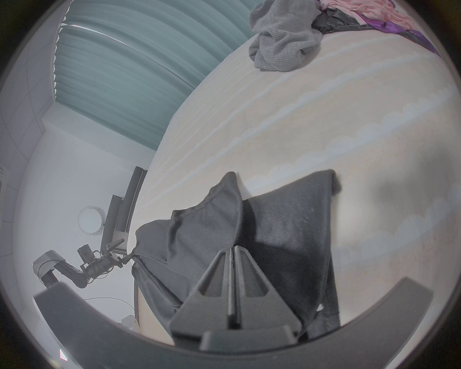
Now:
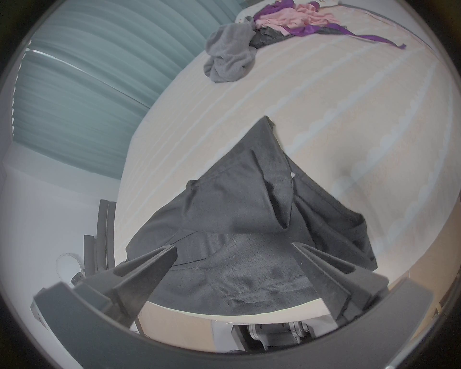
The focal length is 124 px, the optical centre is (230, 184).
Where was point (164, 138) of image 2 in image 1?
[191, 131]
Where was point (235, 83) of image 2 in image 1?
[286, 75]
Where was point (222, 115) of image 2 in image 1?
[256, 124]
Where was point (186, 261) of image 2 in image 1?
[169, 291]
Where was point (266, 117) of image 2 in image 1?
[331, 171]
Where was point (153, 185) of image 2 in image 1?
[168, 183]
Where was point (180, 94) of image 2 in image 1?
[221, 79]
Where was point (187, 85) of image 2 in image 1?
[230, 70]
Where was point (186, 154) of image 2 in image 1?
[201, 167]
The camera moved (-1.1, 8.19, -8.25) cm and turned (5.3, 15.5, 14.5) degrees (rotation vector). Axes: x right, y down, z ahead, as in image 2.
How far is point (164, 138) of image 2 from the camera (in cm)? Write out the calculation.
Same point in image 1: (191, 131)
Lens distortion: too large to triangulate
Estimated depth ≈ 41.9 cm
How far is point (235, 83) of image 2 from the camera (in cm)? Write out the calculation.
Same point in image 1: (286, 75)
Lens distortion: too large to triangulate
Estimated depth ≈ 25.9 cm
